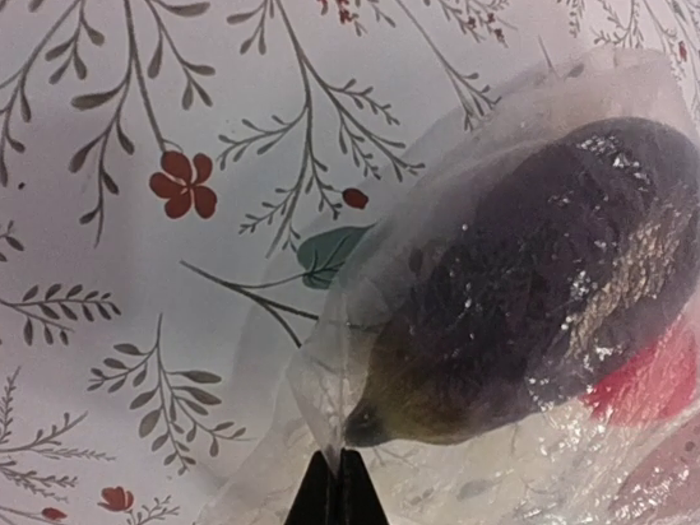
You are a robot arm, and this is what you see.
the spot at pixel x=129, y=370 vs the spot at pixel x=26, y=46 depth delta - 3.1 cm
depth to the spot at pixel x=394, y=38 - 12.2 cm
the spot at pixel x=207, y=478 z distance from camera - 12.7 cm
